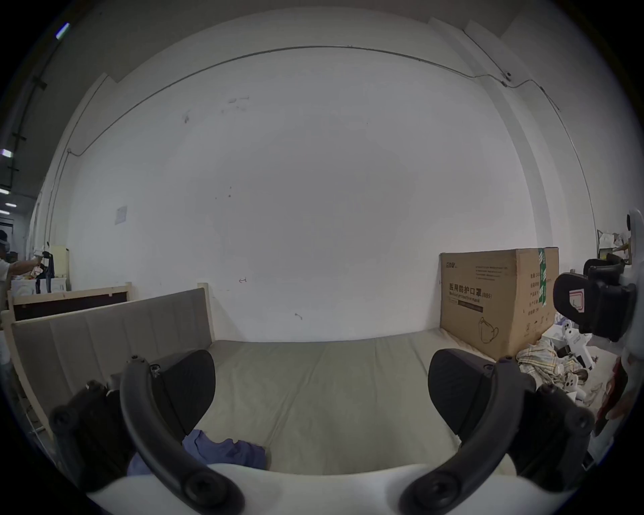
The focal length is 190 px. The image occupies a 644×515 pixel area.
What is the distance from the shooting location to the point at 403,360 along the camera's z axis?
75.0cm

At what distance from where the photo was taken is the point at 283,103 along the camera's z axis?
109.8cm

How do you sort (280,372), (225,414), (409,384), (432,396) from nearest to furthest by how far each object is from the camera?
1. (432,396)
2. (225,414)
3. (409,384)
4. (280,372)

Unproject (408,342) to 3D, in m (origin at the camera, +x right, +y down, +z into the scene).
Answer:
(0.486, 0.471, 0.937)

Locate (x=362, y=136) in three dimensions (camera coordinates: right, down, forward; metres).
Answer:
(0.263, -0.808, 1.079)

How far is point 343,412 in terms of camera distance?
46.7cm

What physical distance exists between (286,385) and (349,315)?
0.557m

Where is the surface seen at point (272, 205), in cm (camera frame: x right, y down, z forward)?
(-29.9, -32.2, 109.2)

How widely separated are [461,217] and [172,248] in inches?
80.73

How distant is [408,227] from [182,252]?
4.945ft

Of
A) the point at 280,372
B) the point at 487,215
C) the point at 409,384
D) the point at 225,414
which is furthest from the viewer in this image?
the point at 487,215

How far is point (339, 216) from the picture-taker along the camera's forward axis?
107.9 cm

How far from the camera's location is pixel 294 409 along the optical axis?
487 mm

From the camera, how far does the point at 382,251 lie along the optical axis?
42.19 inches

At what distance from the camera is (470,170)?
3.436 feet

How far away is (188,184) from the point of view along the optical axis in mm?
1112

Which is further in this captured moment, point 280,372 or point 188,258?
point 188,258

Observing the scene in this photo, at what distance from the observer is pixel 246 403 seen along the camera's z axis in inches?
19.55

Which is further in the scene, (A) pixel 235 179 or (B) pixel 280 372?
(A) pixel 235 179

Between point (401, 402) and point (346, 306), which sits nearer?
point (401, 402)

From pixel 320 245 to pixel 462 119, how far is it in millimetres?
1655

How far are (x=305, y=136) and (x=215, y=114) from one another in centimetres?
86.3

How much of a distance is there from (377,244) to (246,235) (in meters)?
0.783
